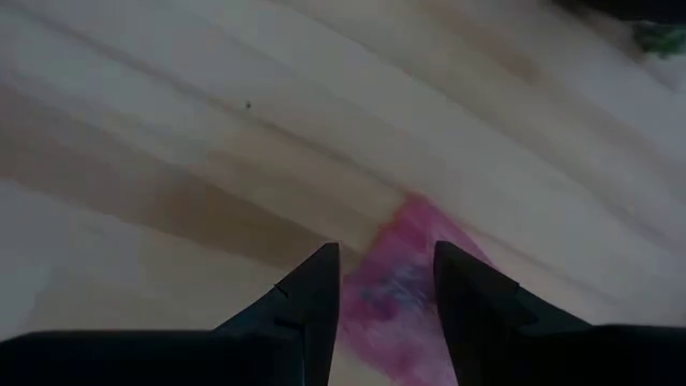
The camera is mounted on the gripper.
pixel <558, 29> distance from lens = 12.9 cm
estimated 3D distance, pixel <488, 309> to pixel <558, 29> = 11.7 cm
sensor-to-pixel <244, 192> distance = 11.9 cm
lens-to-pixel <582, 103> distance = 13.4 cm
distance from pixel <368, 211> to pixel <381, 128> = 3.0 cm
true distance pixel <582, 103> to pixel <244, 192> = 13.2 cm
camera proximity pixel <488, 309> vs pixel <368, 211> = pixel <488, 309>
